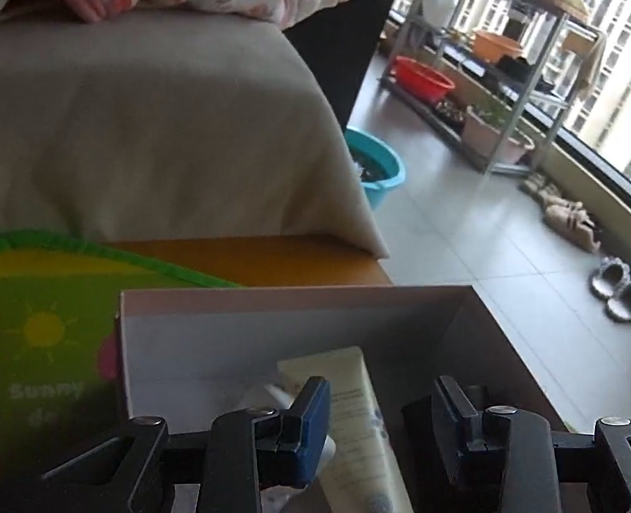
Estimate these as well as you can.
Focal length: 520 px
- Calculate the distance from the cream tube near [357, 394] to the teal basin near [384, 160]. Tell me briefly.
- Roughly 129.4 cm in a straight line.
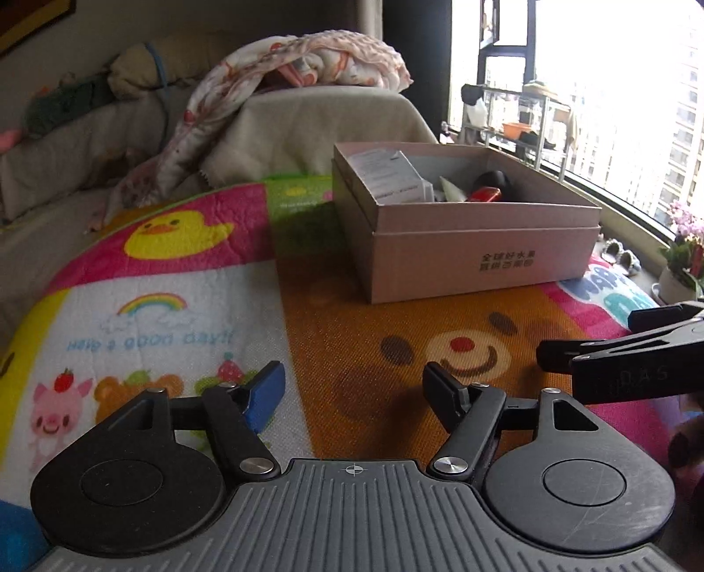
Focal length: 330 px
- Calculate the distance from the patterned blanket near [308, 62] to the point at [336, 39]. Tell me briefly.
- Roughly 5.8 cm in a straight line.
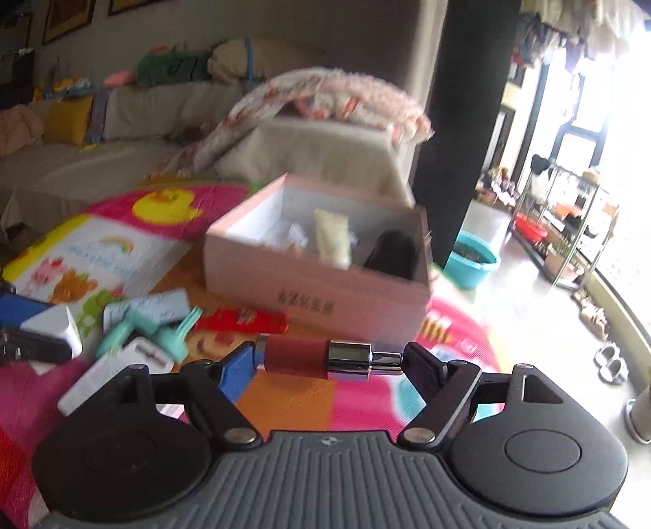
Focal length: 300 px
- Calculate the distance from the cream tube near [333, 236] to the floor mat near [358, 401]. Tell me briefly.
- Roughly 19.7 cm in a straight line.
